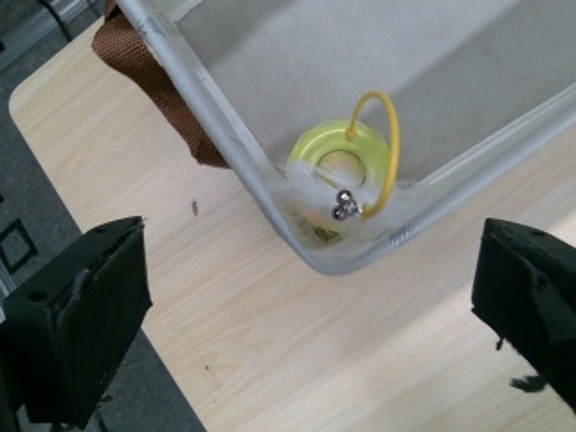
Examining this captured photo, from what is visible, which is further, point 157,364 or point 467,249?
point 157,364

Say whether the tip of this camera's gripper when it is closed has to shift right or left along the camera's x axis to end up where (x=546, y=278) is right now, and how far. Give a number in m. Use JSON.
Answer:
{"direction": "right", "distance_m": 0.045}

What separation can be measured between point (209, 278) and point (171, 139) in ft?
0.461

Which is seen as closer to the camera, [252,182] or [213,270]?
[252,182]

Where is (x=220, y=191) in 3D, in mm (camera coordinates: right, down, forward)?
(-65, -23, 373)

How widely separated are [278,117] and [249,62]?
0.060 m

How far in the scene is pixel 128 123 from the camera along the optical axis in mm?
387

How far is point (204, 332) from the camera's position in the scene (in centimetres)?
37.0

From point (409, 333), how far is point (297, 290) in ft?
0.346

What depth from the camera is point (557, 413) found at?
13.15 inches

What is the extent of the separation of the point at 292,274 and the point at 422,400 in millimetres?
158

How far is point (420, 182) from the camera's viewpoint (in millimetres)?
346

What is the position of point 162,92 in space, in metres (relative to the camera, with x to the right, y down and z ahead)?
(-0.070, -0.069, 0.217)

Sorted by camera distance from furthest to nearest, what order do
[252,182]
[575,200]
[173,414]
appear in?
[173,414] > [575,200] > [252,182]

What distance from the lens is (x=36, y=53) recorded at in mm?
1098

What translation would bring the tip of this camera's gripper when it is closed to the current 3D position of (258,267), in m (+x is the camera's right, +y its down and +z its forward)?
(-0.034, 0.041, 0.252)

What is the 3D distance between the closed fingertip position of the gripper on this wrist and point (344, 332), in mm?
264

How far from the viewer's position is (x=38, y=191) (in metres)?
1.082

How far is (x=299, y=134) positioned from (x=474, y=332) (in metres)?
0.233

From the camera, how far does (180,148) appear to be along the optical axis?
0.380m

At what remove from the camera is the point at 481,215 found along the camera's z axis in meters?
0.345

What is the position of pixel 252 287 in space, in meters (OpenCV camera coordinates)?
(-0.033, 0.067, 0.366)

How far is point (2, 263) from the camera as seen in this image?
1087mm

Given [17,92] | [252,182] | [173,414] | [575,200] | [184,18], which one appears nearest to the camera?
[252,182]

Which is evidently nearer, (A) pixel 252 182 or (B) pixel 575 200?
(A) pixel 252 182

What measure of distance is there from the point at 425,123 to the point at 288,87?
0.127 m

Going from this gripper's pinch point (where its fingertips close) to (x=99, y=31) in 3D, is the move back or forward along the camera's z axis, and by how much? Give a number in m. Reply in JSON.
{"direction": "forward", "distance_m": 0.082}
